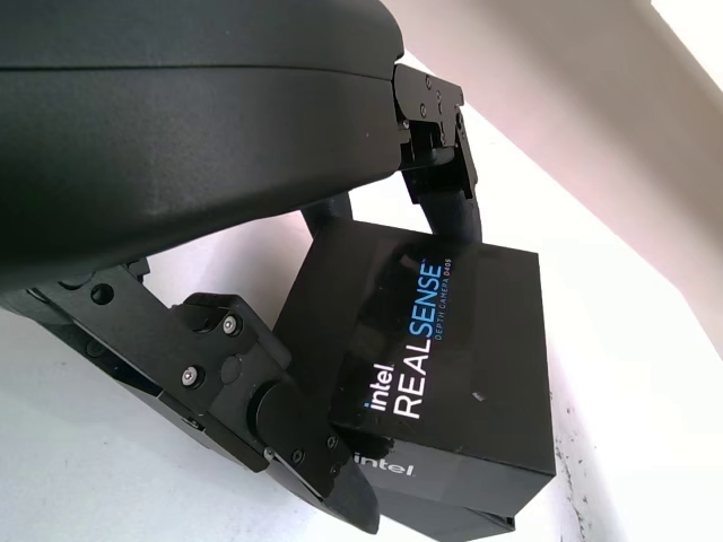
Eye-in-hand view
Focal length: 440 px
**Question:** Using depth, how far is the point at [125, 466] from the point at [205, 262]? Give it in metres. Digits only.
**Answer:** 0.102

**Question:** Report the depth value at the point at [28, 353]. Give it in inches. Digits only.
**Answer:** 6.1

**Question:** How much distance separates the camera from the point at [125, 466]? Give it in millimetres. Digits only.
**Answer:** 151

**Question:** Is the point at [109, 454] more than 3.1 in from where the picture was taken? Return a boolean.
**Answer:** true

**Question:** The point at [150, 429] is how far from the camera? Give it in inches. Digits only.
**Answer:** 6.4

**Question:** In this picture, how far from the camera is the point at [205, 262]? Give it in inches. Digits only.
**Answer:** 8.8

